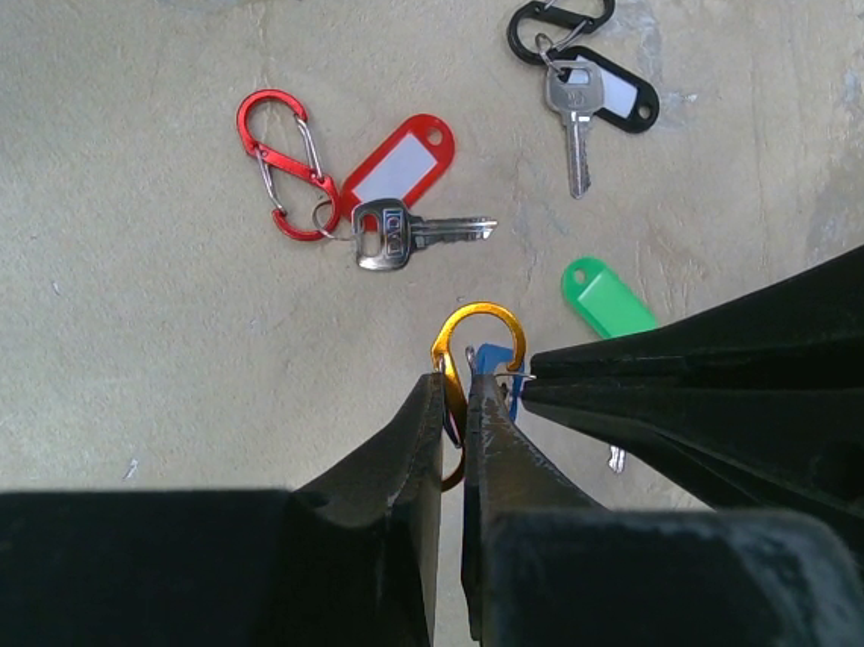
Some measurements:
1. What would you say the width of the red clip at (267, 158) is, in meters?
0.019
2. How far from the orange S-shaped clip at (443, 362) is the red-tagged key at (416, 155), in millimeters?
90
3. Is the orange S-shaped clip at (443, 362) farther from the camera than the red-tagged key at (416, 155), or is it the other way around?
red-tagged key
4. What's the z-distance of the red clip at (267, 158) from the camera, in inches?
7.4
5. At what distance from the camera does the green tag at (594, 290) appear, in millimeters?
231
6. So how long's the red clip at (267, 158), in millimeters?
51
